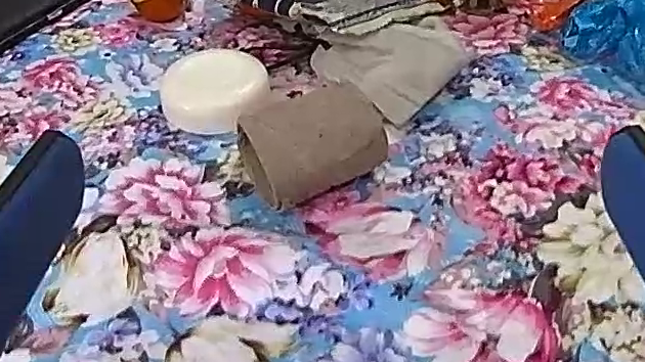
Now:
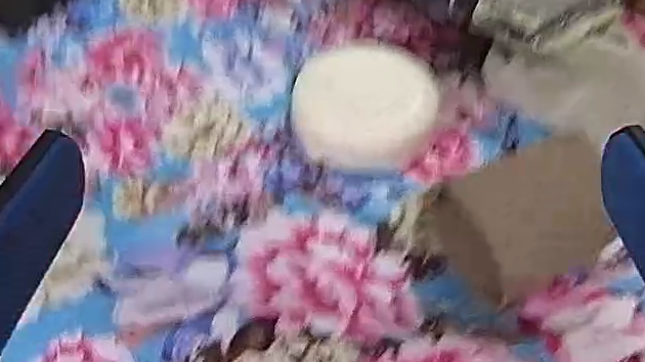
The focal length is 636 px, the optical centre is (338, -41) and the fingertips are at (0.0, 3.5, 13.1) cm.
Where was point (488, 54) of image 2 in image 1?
[316, 48]
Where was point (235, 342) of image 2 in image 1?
[86, 228]
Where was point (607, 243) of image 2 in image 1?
[384, 167]
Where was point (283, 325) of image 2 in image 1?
[121, 220]
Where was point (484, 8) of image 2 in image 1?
[297, 8]
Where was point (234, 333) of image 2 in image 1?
[87, 224]
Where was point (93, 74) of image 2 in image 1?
[27, 87]
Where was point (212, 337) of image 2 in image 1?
[73, 227]
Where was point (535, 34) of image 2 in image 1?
[338, 22]
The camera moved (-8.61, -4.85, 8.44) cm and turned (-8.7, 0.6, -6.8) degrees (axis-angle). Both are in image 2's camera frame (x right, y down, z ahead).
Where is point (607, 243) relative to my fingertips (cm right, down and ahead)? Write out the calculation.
Same point in image 1: (384, 167)
Lens distortion: too large to triangulate
Depth by eye ≈ 18.2 cm
Right of the camera ≈ 8.9 cm
Down from the camera ≈ 9.5 cm
Offset = (right, down, depth) − fingertips = (8.9, 9.5, 18.2) − (0.0, 3.5, 13.1) = (8.9, 6.0, 5.1) cm
Is that point where the fingertips would close? no
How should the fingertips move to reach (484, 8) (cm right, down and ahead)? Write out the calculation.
Same point in image 1: (297, 8)
Lens distortion: small
With the camera's turn undone = (297, 8) rotated by (8.7, -0.6, 6.8) degrees = (291, -94)
Disparity in x = 291 − 484 = -193 px
Pixels from centre = 291 − 338 = -47 px
Depth = (focal length × move right − pixels from centre × move ahead) ÷ disparity = (636 × (-8.61) − (-47) × 8.44) ÷ (-193) = (-5475.96 − (-396.68)) ÷ (-193) = -5079.28 ÷ (-193) = 26.3 cm
Right of the camera ≈ 6.2 cm
Down from the camera ≈ 2.1 cm
Offset = (right, down, depth) − fingertips = (6.2, 2.1, 26.3) − (0.0, 3.5, 13.1) = (6.2, -1.4, 13.2) cm
Is that point where the fingertips would close? no
